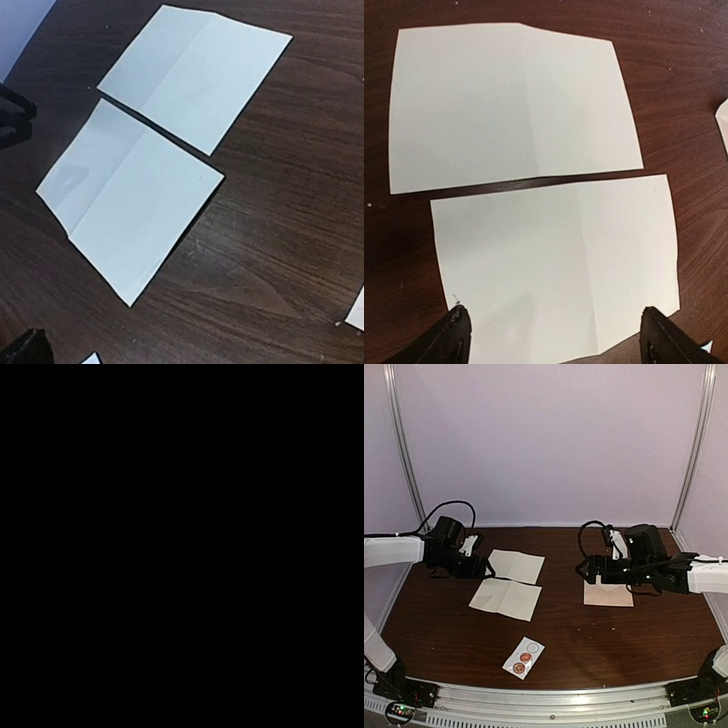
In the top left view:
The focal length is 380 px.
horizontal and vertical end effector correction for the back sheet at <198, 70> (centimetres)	0.8 to the left / 0.8 up
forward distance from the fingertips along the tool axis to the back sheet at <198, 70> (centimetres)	32.9
